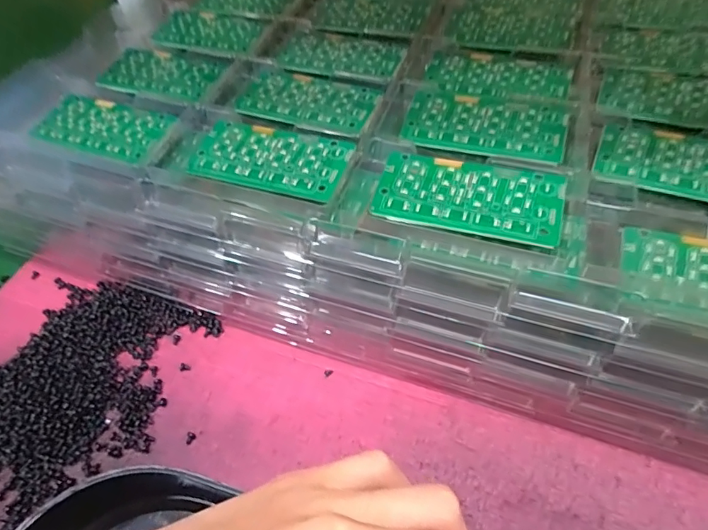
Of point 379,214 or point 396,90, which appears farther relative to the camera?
point 396,90

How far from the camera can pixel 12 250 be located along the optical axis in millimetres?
356

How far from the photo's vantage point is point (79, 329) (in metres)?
0.305

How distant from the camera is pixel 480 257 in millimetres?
259

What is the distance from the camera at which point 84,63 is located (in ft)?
1.150

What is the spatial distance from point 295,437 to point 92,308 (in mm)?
167

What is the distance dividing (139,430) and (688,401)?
0.938ft

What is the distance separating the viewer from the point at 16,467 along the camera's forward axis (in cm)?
25.5

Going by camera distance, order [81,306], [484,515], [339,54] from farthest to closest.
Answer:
[339,54] → [81,306] → [484,515]

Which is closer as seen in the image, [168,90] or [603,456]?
[603,456]

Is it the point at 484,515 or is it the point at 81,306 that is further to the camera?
the point at 81,306

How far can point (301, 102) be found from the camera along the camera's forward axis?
12.82 inches

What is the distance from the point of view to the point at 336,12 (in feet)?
1.375

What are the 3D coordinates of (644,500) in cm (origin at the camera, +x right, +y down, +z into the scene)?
(14.5, 11.9, 25.9)

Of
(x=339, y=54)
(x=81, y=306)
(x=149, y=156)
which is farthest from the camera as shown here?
(x=339, y=54)

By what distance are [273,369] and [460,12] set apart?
329mm

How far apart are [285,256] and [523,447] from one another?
0.167 m

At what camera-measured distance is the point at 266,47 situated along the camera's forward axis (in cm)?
39.3

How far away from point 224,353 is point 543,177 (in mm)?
214

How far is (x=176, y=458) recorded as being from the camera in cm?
26.4

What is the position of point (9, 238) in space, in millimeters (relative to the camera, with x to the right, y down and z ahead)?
(-261, -20, 347)

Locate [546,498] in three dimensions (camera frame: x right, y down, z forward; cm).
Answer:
(9.8, 12.1, 26.1)

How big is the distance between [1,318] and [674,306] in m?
0.402
